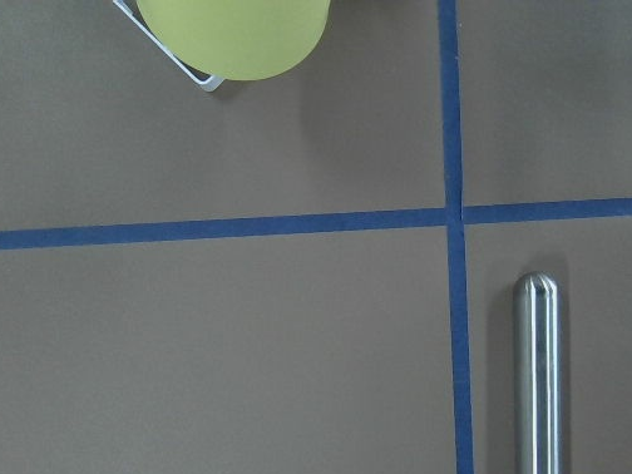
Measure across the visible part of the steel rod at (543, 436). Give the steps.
True size ≈ 2.4 cm
Opposite edges: (519, 437), (561, 436)
Apparent size = √((561 - 519)² + (437 - 436)²) = 42 px
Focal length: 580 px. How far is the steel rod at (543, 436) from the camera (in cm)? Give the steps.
Depth = focal length × true size / apparent size = 580 × 2.4 / 42 = 33.1 cm
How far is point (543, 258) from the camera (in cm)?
32.8
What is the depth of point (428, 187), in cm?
32.1
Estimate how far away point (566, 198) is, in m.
0.33
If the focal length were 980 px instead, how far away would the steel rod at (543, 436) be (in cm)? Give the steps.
Depth = focal length × true size / apparent size = 980 × 2.4 / 42 = 56.0 cm
